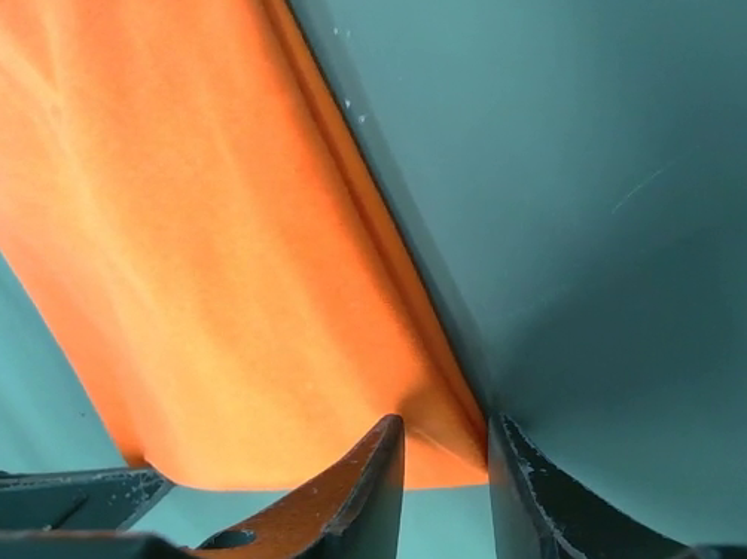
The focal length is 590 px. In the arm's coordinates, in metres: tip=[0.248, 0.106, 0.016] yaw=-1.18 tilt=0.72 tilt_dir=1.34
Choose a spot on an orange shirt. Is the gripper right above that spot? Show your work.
Orange shirt: at (180, 253)
Where the gripper would land: (446, 425)
Error right in the image ~ -0.082 m
Error up in the image ~ 0.034 m
Image right, in the arm's axes = (cos(yaw), sin(yaw)) = (cos(-1.18), sin(-1.18)) = (0.381, -0.925)
Image up, in the arm's axes = (-sin(yaw), cos(yaw)) = (0.925, 0.381)
Move = error right * image right + error up * image up = -0.082 * (0.381, -0.925) + 0.034 * (0.925, 0.381) = (0.000, 0.089) m
Target = tip + move = (0.248, 0.106) + (0.000, 0.089) = (0.248, 0.195) m
Distance to move = sqrt(0.000**2 + 0.089**2) = 0.089 m
Lined up (within 0.02 m)? 0.089 >= 0.02, so no
